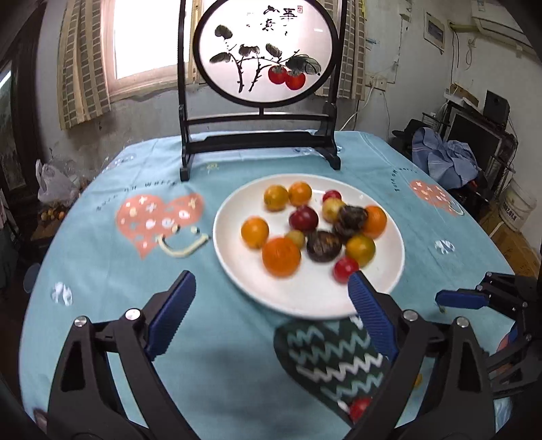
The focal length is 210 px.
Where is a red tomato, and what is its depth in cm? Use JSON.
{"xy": [347, 265], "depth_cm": 21.7}
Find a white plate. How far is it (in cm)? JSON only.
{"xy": [311, 293], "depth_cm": 21.6}
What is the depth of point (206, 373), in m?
0.15
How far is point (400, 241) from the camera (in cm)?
24.4
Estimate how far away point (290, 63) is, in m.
0.35
